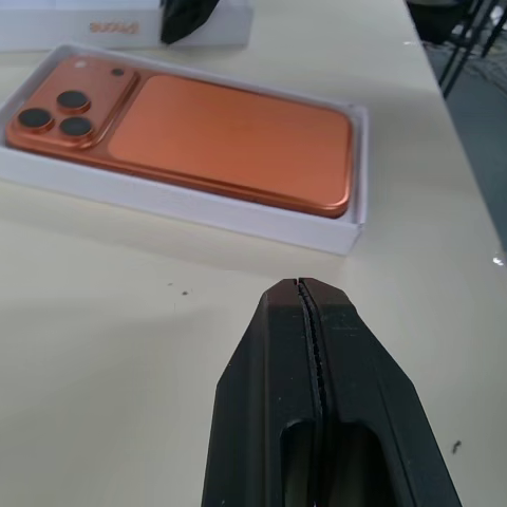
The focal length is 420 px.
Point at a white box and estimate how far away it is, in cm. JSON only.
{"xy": [330, 235], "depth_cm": 17.9}
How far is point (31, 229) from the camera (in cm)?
17.2
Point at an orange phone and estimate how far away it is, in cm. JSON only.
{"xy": [107, 115], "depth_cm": 18.8}
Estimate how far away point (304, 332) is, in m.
0.071
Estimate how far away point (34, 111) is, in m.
0.180
